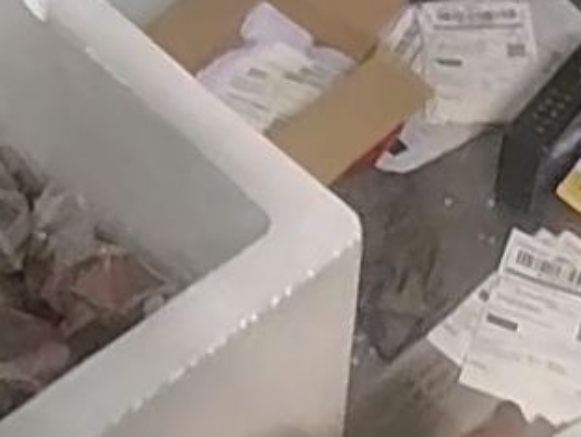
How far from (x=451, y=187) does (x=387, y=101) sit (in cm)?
9.4

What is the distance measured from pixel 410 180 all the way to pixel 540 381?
20.3cm

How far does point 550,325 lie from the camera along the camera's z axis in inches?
34.20

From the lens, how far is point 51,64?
63.3 cm

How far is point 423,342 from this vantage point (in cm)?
85.7

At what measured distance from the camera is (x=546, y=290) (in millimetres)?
888

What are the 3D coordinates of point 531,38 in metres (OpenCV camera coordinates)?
(0.229, -0.172, 1.050)

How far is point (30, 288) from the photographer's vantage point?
0.682 metres

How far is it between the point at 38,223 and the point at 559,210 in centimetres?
44.3

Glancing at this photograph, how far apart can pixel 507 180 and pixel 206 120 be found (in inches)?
17.70

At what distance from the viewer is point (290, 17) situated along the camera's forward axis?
1.032 metres

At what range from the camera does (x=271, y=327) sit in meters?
0.495

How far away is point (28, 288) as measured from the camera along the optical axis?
2.241ft

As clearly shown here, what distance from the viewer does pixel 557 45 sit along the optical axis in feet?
3.421

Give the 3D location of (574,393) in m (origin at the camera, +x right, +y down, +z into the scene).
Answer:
(0.209, 0.128, 0.832)

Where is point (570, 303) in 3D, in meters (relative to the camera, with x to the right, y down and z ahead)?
(0.219, 0.066, 0.879)

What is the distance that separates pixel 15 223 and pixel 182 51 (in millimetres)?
356
